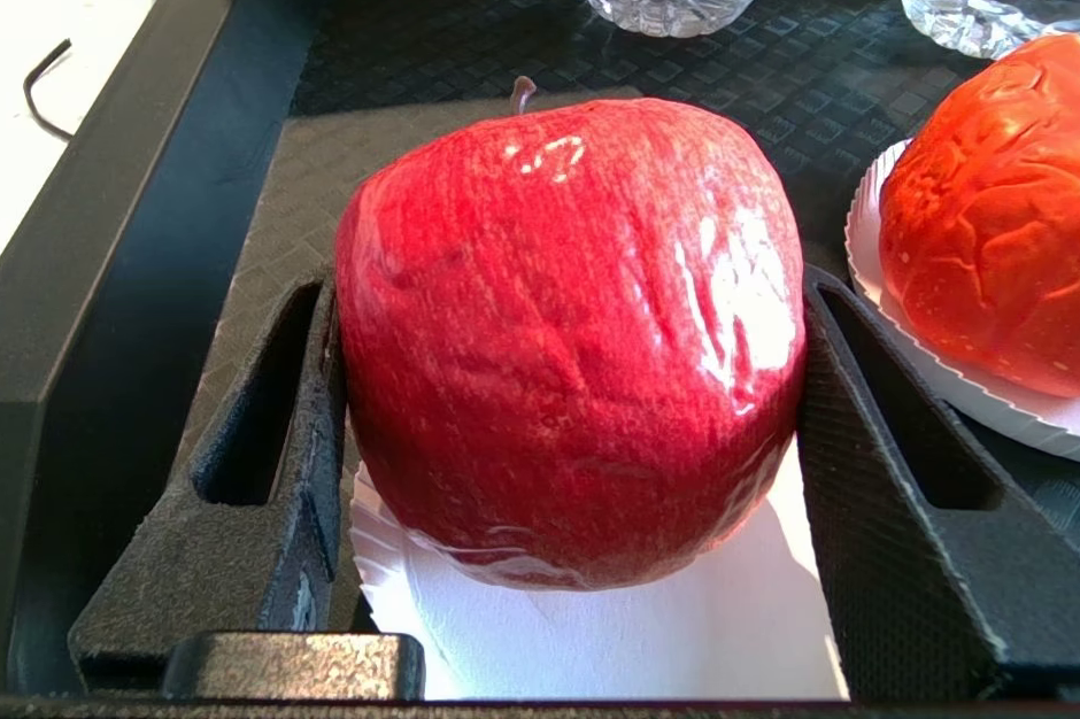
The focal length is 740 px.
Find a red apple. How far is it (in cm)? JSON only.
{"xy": [571, 257], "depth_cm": 8.3}
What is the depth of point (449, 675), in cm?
12.5
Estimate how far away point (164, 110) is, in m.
0.187
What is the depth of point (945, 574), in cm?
6.6
